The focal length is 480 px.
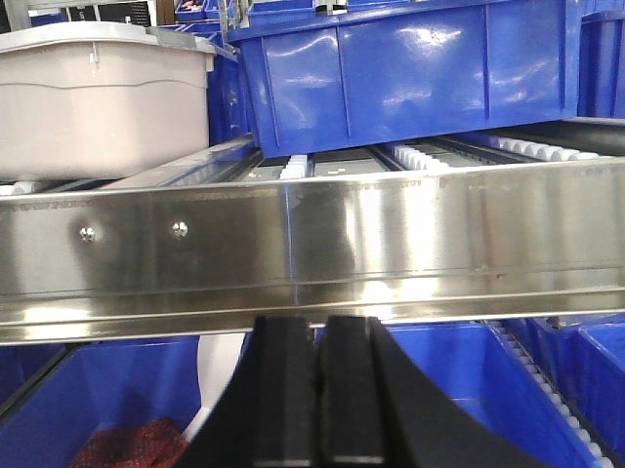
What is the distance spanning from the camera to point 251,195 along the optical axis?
28.4cm

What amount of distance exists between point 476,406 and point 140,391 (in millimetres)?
625

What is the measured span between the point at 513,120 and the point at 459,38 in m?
0.131

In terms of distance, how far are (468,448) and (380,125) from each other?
0.622 metres

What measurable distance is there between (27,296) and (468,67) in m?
0.561

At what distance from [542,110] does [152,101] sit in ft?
1.613

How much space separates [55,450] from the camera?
0.805 m

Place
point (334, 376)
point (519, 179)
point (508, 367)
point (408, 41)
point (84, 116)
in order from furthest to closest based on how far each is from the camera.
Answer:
point (508, 367)
point (408, 41)
point (84, 116)
point (519, 179)
point (334, 376)

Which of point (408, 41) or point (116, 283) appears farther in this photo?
point (408, 41)

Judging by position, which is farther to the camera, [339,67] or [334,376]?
[339,67]

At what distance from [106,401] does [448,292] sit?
2.652ft

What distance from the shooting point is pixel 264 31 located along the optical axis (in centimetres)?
61.5

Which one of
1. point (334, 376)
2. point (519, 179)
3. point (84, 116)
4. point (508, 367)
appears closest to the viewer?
point (334, 376)

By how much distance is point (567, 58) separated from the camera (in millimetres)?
625

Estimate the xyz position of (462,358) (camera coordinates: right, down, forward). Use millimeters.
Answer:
(277, 261, 895)

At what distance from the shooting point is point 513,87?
639mm

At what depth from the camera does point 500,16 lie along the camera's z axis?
61.4 cm

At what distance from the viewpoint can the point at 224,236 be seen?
291 millimetres

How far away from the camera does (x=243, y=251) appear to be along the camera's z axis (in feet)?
0.964

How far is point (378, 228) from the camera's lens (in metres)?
0.294

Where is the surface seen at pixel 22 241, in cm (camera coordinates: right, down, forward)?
(-17.3, 1.5, 29.3)

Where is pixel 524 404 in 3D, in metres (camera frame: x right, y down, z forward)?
(0.337, 0.297, 0.773)

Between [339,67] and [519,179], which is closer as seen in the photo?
[519,179]
